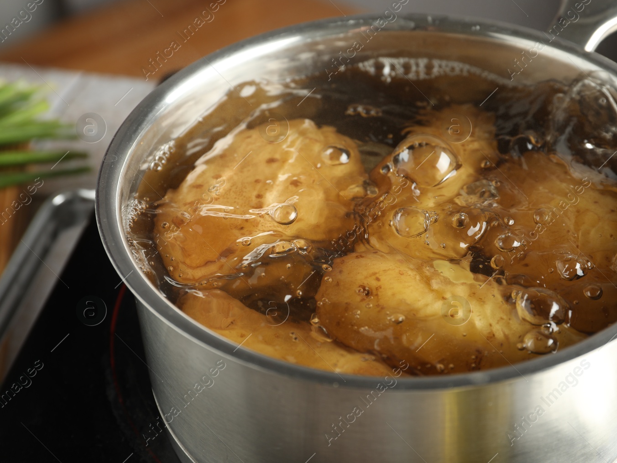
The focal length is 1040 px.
Q1. is the water bubble at x=425, y=160 further away than 77 centimetres from cam
A1. No

Q2. What's the range from the camera to the potato at x=430, y=315? (in centimeters)
A2. About 28.8 centimetres

Q3. please estimate depth for the spot at x=341, y=281
(in centimeters)
A3. About 30.0 centimetres

Q4. How far is the spot at x=3, y=209 from me, looking through this camera? (in centimeters)
A4. About 44.1 centimetres

Q5. please estimate depth for the spot at x=180, y=242
(in centimeters)
A5. About 31.3 centimetres

Q6. Estimate how far the potato at x=430, y=315 lies from the water bubble at x=425, y=160 in the physical scene. (in centimeters)
A6. About 6.4 centimetres

